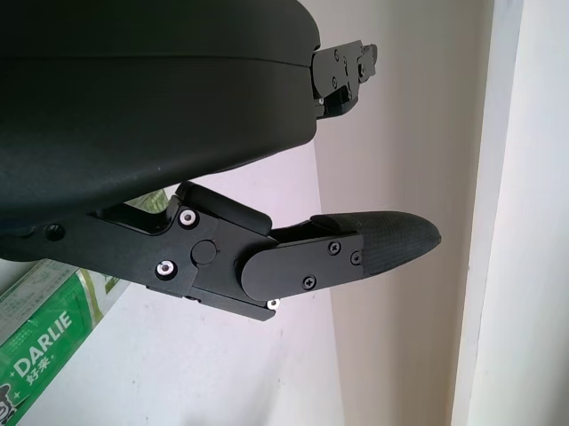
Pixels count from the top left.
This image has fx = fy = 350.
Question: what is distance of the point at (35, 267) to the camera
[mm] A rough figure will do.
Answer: about 140 millimetres

